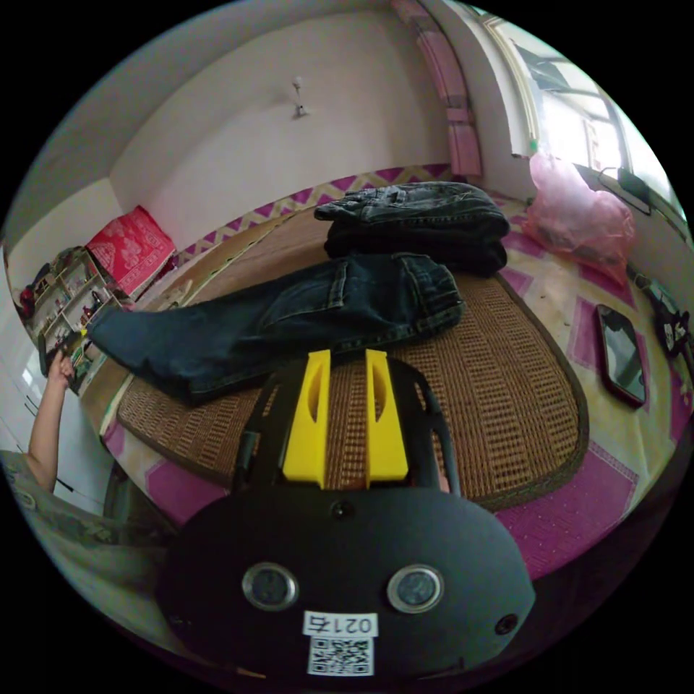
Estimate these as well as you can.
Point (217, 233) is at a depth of 2100 millimeters.
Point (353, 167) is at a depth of 1590 millimeters.
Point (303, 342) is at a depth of 318 millimeters.
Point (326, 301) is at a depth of 336 millimeters.
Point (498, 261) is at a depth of 363 millimeters.
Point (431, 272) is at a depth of 296 millimeters.
